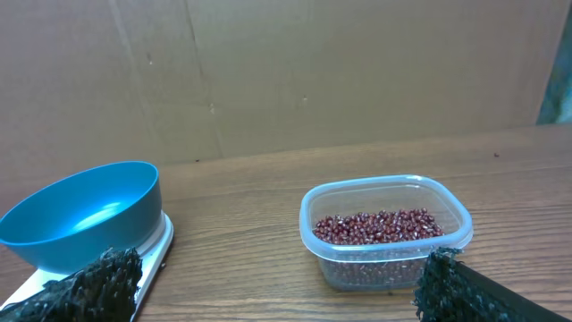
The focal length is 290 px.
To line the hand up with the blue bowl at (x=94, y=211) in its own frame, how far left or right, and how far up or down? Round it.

left by 27 cm, down by 17 cm

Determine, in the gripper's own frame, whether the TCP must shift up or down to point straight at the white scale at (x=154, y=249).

down

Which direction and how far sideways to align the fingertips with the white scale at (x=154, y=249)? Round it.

left by 16 cm

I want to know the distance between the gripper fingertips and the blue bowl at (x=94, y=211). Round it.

41 cm

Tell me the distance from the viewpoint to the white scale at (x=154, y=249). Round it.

36 cm

